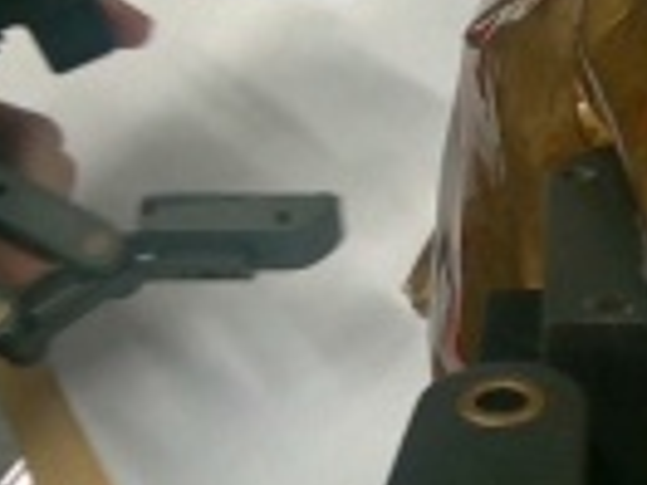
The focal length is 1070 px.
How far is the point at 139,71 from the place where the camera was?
15.08 inches

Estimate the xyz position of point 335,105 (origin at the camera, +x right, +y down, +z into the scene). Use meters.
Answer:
(0.005, -0.039, 0.309)

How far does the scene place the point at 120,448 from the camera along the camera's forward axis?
29.9 cm

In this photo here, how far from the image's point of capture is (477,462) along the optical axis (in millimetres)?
67

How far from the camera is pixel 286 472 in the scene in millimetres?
258

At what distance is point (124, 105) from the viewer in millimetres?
379

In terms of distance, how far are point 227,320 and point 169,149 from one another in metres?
0.08

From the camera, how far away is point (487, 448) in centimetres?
6.8

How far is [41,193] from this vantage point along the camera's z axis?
236 mm

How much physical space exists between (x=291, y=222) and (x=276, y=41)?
132mm

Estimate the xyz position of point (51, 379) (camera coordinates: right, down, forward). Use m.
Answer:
(-0.073, 0.038, 0.332)

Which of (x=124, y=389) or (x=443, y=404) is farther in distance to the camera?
(x=124, y=389)

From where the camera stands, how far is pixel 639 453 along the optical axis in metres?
0.08

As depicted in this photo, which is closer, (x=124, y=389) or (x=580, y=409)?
(x=580, y=409)

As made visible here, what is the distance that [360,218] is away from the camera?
11.08 inches

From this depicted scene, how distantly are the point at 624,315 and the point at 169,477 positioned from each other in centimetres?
22.0

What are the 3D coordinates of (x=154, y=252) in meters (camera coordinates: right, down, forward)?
(-0.032, 0.002, 0.229)

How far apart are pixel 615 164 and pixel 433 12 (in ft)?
0.66

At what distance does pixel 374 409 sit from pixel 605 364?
0.17m

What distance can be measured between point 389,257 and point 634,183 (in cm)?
17.4
